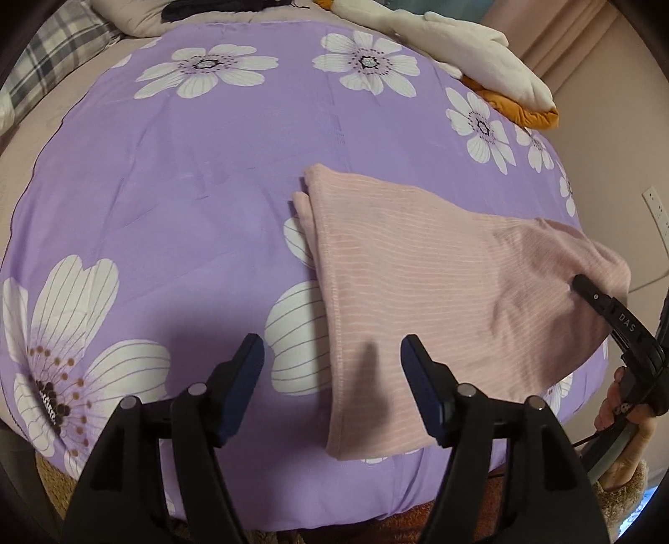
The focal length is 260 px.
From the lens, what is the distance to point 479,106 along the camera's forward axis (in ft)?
1.523

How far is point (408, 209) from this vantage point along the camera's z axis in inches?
9.47

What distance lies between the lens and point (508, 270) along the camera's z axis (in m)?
0.260

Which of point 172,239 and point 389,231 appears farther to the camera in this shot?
point 389,231

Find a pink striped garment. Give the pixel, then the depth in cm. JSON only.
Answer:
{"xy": [438, 288], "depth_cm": 21.7}

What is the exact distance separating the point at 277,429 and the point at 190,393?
0.091m

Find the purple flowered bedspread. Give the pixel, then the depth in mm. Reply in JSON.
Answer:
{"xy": [188, 209], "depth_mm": 179}

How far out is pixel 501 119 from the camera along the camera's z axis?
0.496m

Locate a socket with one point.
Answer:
(654, 209)

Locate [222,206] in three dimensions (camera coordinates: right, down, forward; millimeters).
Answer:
(-92, -54, 191)

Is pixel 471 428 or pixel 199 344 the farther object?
pixel 199 344

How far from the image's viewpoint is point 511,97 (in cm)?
46.5

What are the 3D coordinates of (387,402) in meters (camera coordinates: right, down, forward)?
(0.032, 0.079, 0.141)

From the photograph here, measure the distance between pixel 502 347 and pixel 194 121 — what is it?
1.332 ft

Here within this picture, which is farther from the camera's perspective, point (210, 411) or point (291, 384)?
point (291, 384)

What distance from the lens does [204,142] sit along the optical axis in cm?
21.2

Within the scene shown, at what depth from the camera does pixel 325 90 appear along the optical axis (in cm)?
33.0

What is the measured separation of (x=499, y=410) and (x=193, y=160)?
0.279 metres

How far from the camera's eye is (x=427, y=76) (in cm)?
41.7

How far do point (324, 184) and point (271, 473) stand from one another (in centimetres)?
22.5
